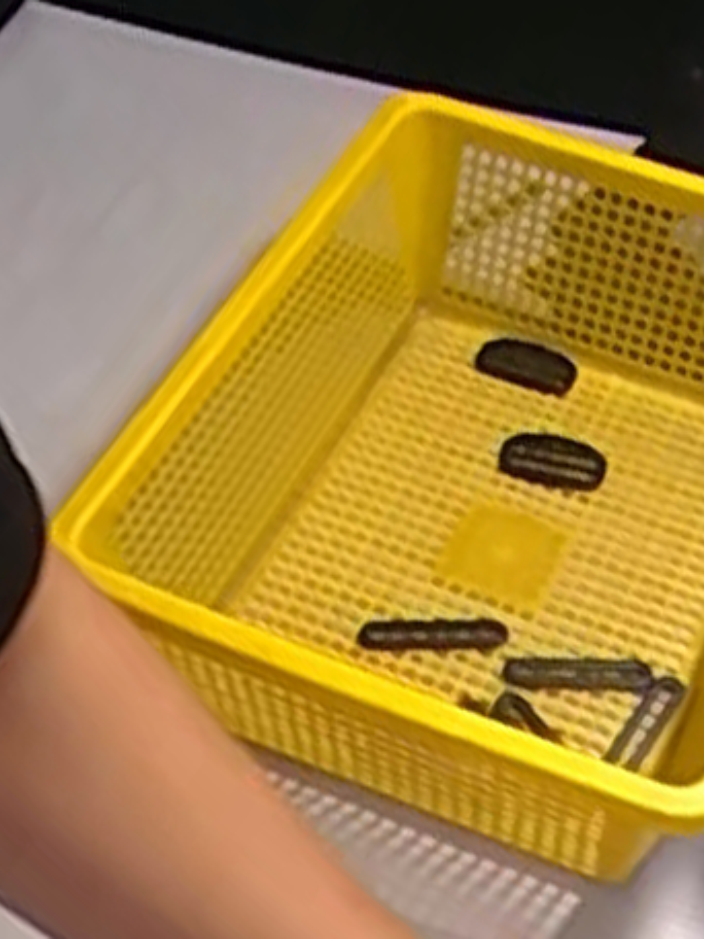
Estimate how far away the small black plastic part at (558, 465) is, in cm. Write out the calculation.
Opposite edges: (499, 447), (607, 474)
Real span ~ 4.8 cm
Span in pixels = sqrt((607 - 499)**2 + (474 - 447)**2) = 111 px
Focal length ~ 1650 px
Distance = focal length * real span / span in pixels = 1650 * 4.8 / 111 = 71.4 cm
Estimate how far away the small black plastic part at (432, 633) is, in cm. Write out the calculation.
Opposite edges: (356, 635), (509, 635)
Real span ~ 6.0 cm
Span in pixels = 509 - 356 = 153 px
Distance = focal length * real span / span in pixels = 1650 * 6.0 / 153 = 64.7 cm
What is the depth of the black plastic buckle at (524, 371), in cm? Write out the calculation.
Opposite edges: (479, 349), (575, 381)
Real span ~ 4.6 cm
Span in pixels = sqrt((575 - 479)**2 + (381 - 349)**2) = 101 px
Distance = focal length * real span / span in pixels = 1650 * 4.6 / 101 = 75.1 cm
